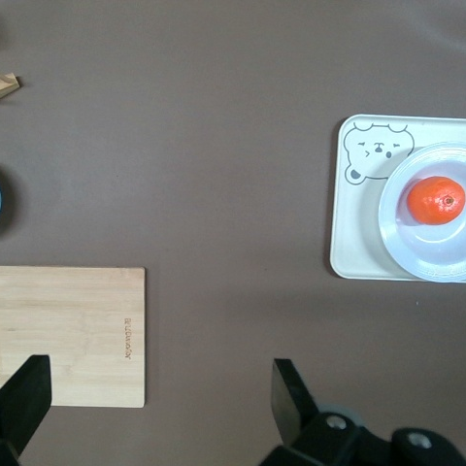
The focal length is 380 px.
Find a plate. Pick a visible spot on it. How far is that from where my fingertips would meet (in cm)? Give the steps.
Where the fingertips would meet: at (161, 379), depth: about 16.4 cm
Plate: at (452, 251), depth: about 61.9 cm
Ahead = object depth - fingertip depth = 61.9 - 16.4 = 45.5 cm
Right of the fingertips: about 45.4 cm
Down from the fingertips: about -3.8 cm
Total distance = sqrt(ahead^2 + right^2 + down^2) = sqrt(45.5^2 + 45.4^2 + (-3.8)^2) = 64.4 cm
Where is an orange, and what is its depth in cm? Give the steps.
Pixel: (436, 199)
Edge pixels: (436, 176), (436, 224)
Size in pixels = 224 - 176 = 48 px
True size: about 7.5 cm
Depth = focal length * true size / size in pixels = 380 * 7.5 / 48 = 59.4 cm
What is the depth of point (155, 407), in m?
0.646
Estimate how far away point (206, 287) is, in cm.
63.1
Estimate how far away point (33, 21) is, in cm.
59.9
